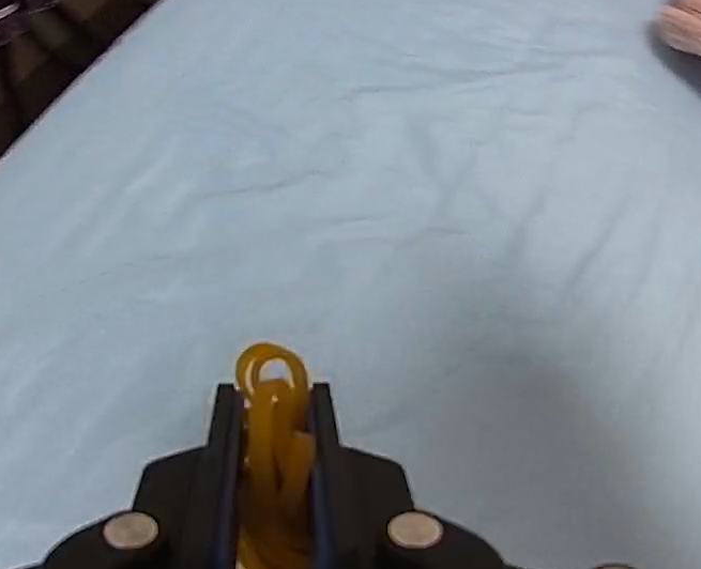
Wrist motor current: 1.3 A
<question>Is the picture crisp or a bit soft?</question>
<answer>It's a bit soft, with fine detail looking smeared.</answer>
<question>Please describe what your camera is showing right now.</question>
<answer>A black gripper is holding a looped, amber-yellow strip between its two jaws. Below it is a pale blue, slightly wrinkled cloth that fills most of the view. A pinkish object is partly visible at the top right, and the top left corner is dark.</answer>
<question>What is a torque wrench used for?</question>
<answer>It tightens bolts or nuts to a set amount of torque.</answer>
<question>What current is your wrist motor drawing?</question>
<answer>1.3 A</answer>
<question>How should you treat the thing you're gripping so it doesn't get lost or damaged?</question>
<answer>Keep a steady, gentle grip on the bendy looped piece, and lower it close to the surface before letting go.</answer>
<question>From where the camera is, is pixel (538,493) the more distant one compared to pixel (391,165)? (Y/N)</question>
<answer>N</answer>
